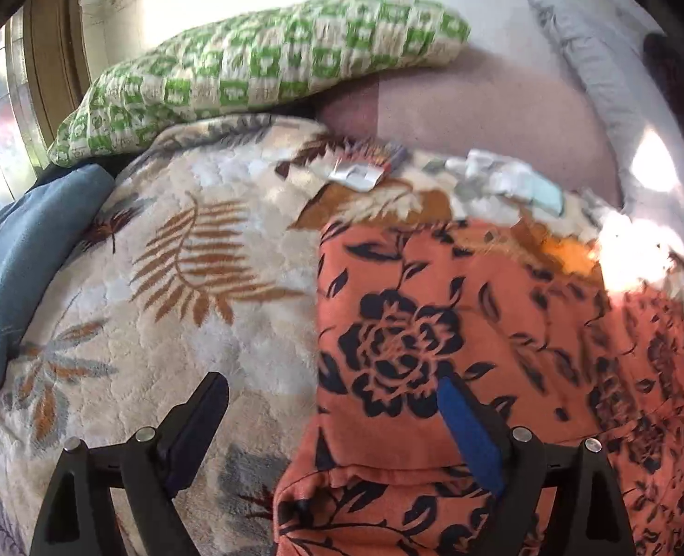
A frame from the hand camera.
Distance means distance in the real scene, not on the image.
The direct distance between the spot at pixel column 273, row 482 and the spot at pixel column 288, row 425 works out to 3.3 cm.
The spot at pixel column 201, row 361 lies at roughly 15.6 cm from the camera.
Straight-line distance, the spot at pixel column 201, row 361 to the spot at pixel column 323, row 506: 11.1 cm.
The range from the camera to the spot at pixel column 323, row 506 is 10.1 cm.
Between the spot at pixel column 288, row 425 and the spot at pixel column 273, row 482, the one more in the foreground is the spot at pixel column 273, row 482.
